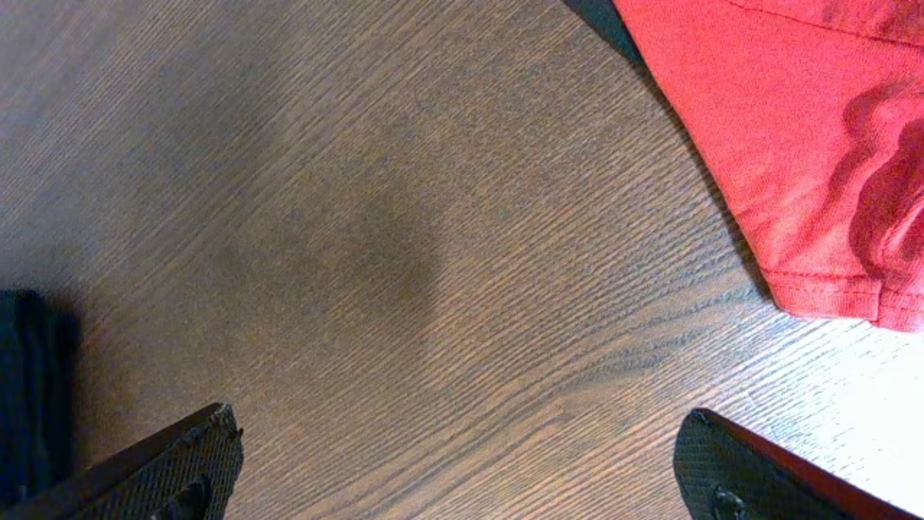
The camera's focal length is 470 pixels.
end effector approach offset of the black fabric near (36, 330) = 6.4 in
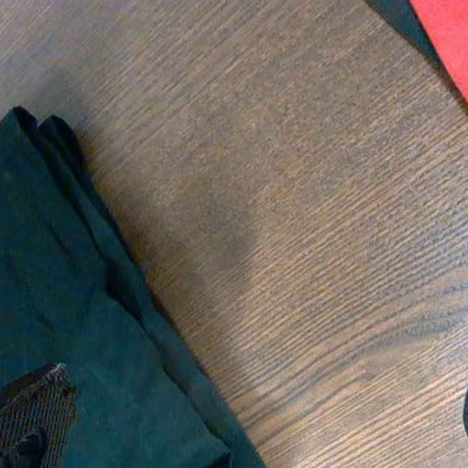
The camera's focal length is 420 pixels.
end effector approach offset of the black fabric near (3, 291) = 6.0 in
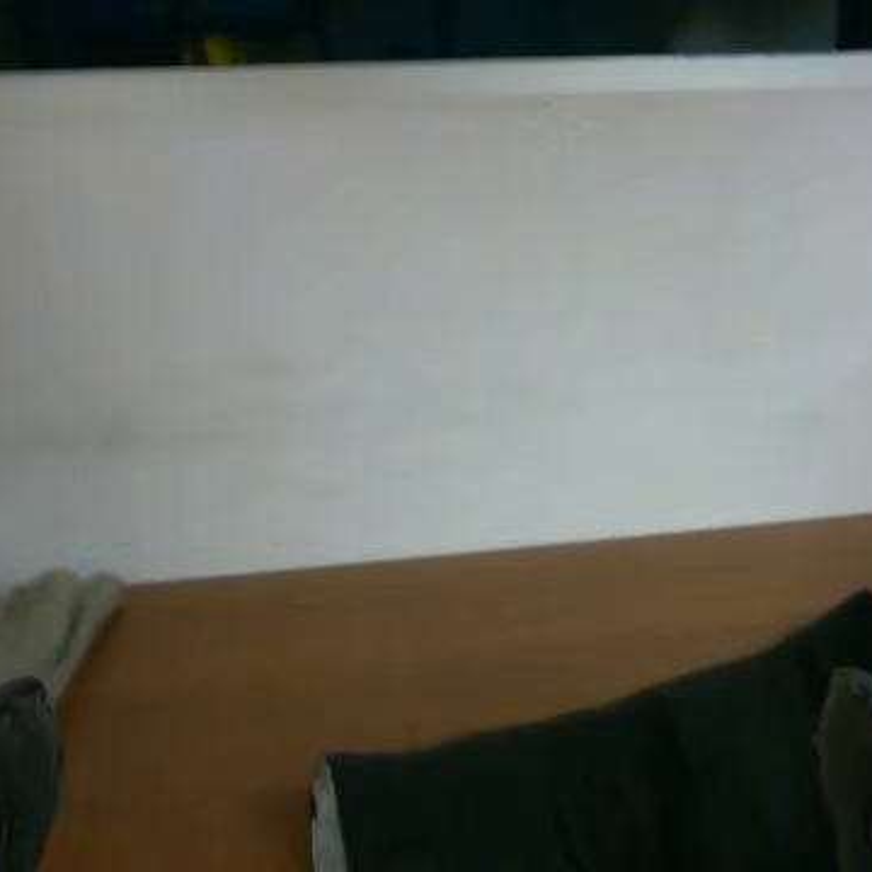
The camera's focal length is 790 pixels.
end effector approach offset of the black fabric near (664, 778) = 8.4 in
